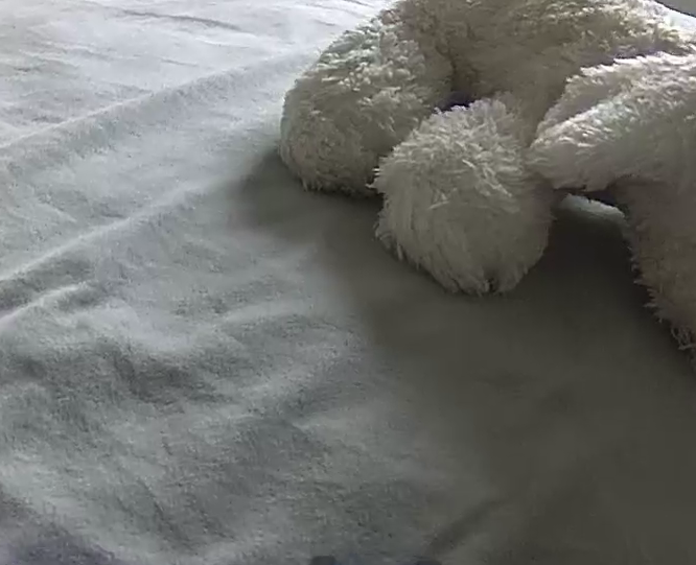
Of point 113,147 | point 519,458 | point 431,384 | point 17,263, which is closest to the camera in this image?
point 519,458

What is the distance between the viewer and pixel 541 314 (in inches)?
10.44

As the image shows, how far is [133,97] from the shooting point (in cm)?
38.0

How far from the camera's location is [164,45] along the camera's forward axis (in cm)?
48.7

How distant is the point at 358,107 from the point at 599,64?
3.87 inches

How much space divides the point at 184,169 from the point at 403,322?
0.128 meters

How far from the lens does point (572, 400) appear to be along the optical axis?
22.7cm

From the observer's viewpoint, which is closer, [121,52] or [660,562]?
[660,562]

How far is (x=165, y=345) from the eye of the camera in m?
0.219

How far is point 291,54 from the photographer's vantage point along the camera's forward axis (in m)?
0.480

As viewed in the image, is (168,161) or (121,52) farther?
(121,52)

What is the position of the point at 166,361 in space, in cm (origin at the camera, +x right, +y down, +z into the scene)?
(-5.1, 2.2, 21.4)

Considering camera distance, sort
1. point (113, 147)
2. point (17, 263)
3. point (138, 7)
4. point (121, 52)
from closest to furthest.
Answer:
1. point (17, 263)
2. point (113, 147)
3. point (121, 52)
4. point (138, 7)

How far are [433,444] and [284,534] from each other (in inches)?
2.02

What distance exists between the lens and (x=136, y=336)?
0.725 ft

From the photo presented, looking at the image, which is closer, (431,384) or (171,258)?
(431,384)

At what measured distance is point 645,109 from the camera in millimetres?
229

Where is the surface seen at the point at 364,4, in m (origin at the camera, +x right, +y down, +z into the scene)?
(0.013, -0.253, 0.675)

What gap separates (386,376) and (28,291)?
0.116 meters

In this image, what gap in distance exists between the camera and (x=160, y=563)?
6.21 inches

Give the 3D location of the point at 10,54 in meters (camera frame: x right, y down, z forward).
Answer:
(-0.211, -0.149, 0.445)

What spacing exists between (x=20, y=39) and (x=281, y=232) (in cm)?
31.2
